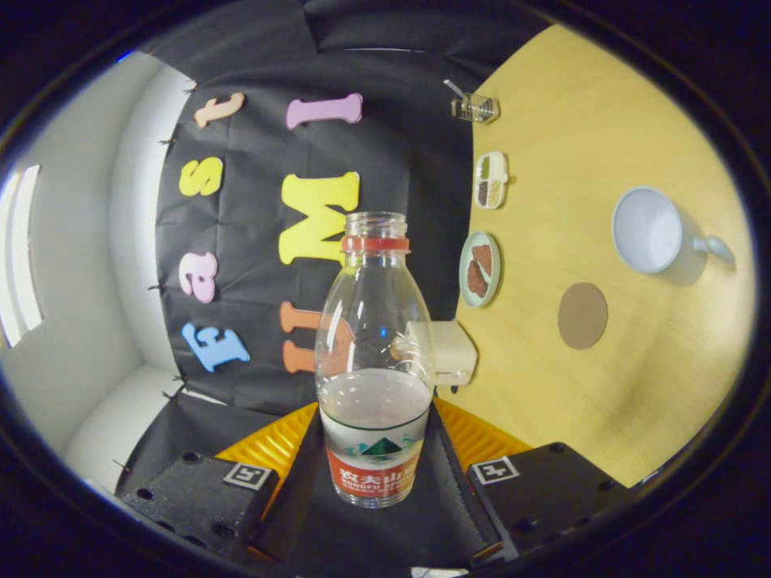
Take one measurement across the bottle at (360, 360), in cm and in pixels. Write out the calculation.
True span ≈ 5.3 cm
Endpoints: (315, 360), (433, 360)
Span in pixels = 433 - 315 = 118 px
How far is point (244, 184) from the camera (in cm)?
84.3
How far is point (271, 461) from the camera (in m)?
0.08
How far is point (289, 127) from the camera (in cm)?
73.9
